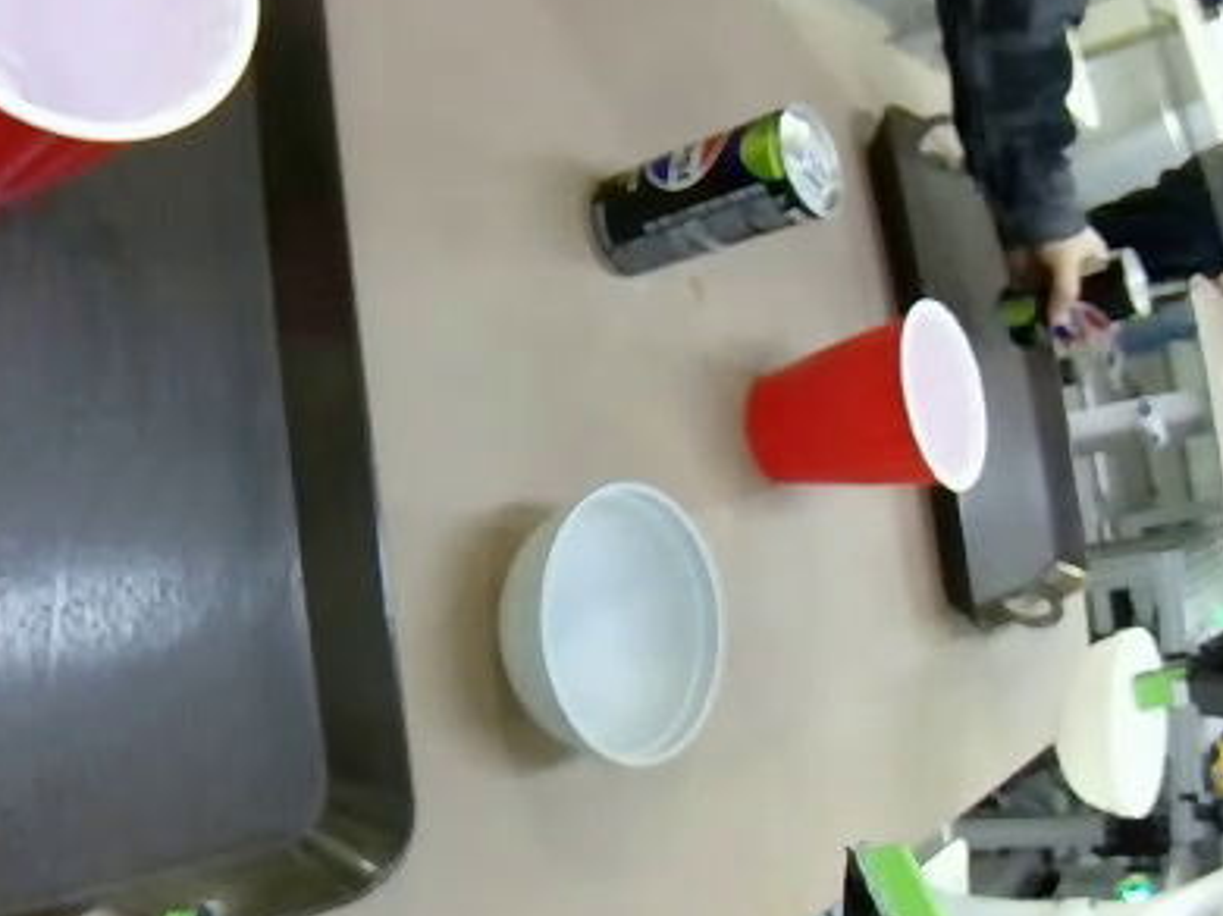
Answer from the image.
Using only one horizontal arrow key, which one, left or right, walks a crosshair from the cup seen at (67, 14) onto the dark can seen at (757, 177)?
right
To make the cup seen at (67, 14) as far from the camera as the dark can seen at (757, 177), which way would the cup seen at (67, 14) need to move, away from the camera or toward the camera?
away from the camera
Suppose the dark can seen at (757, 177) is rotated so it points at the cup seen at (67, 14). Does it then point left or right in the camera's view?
left
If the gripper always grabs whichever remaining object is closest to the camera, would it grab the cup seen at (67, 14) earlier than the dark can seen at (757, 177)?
yes
